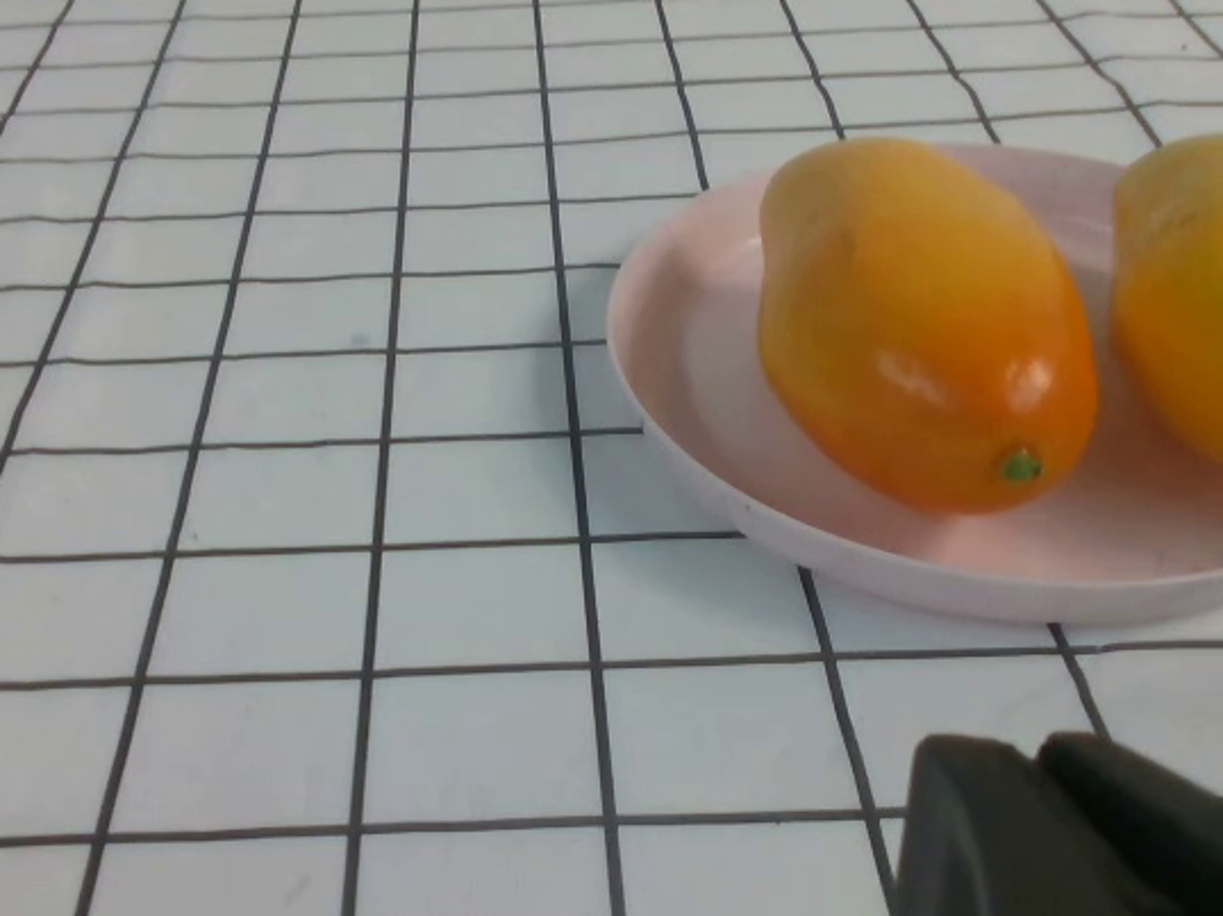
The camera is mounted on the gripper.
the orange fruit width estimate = 70 mm
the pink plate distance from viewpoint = 362 mm
